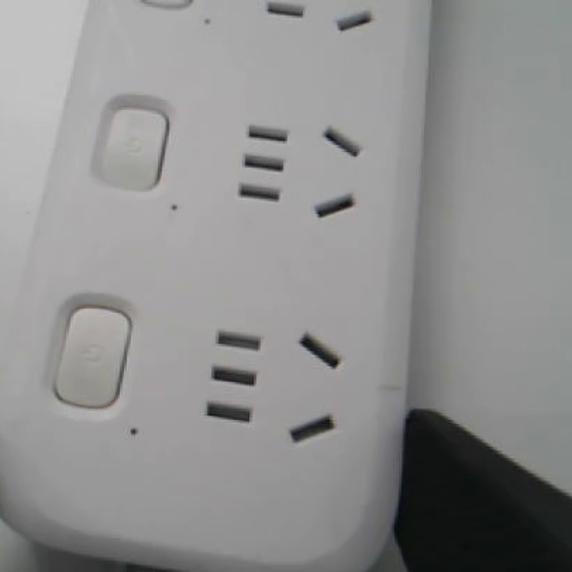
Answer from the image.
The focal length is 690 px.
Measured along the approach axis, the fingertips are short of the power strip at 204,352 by 8 millimeters.
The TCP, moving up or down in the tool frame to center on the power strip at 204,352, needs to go 22 millimeters up.
